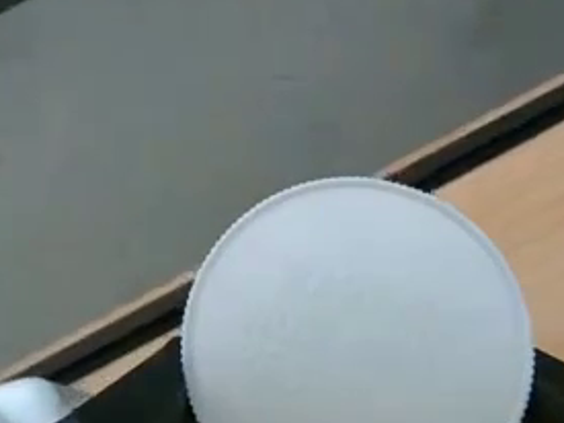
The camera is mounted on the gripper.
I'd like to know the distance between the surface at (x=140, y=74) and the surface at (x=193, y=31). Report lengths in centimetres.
14 cm.
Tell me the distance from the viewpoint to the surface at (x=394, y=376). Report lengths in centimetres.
8 cm.
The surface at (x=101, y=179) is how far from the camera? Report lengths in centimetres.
128 cm.
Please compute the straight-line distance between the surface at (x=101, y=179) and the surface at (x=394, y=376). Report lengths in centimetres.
125 cm.
